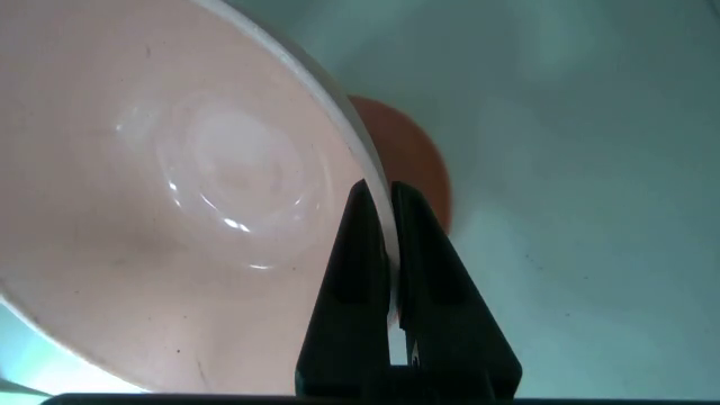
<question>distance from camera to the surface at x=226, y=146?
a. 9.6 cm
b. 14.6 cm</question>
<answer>b.</answer>
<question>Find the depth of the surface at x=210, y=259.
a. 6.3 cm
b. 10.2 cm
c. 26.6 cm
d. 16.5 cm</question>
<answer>d.</answer>
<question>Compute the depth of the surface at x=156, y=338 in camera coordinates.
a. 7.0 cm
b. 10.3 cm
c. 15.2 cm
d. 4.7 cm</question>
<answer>c.</answer>
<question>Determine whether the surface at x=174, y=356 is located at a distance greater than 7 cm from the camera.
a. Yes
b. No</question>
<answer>a.</answer>
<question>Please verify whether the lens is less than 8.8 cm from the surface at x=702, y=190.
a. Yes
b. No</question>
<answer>b.</answer>
